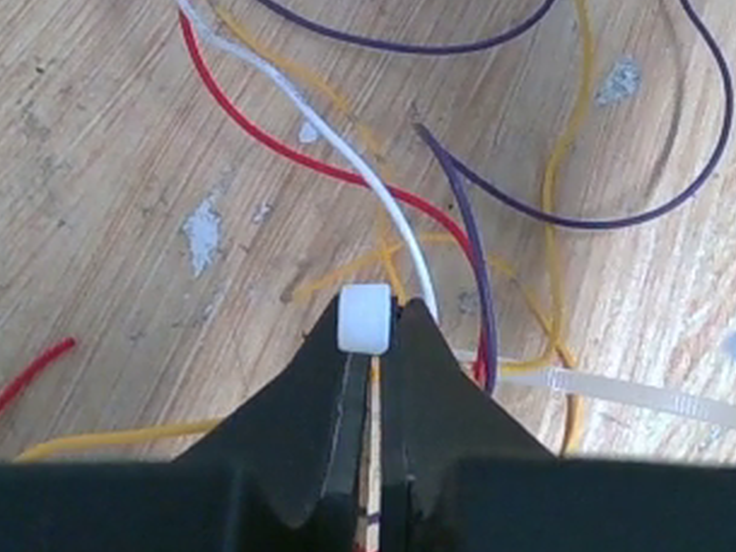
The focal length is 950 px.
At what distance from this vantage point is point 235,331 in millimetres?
209

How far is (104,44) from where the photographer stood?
217mm

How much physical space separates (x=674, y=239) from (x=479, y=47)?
0.230 ft

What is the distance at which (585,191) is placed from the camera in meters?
0.24

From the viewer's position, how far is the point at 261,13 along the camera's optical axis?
22.7 centimetres

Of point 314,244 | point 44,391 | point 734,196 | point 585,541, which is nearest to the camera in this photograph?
point 585,541

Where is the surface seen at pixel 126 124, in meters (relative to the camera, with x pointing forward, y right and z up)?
(0.214, -0.055, 0.035)

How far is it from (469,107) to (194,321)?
8.6cm

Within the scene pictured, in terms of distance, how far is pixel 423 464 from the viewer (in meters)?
0.08

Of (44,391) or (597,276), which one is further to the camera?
(597,276)

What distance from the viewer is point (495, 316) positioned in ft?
0.73

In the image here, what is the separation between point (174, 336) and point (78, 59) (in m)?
0.07

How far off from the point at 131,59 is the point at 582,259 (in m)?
0.12

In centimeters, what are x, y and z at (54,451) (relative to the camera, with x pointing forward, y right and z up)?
(19.5, -6.4, -3.6)

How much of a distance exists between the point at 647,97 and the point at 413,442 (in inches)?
7.31

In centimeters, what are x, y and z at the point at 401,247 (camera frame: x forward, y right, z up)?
(22.2, 0.8, 0.7)

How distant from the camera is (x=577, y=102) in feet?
0.79

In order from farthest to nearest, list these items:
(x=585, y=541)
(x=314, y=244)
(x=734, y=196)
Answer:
(x=734, y=196) → (x=314, y=244) → (x=585, y=541)

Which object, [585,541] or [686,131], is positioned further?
[686,131]

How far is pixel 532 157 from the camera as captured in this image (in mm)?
235

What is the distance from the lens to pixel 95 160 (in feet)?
0.69

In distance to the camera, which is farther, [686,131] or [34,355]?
[686,131]

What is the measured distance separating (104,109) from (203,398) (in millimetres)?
69
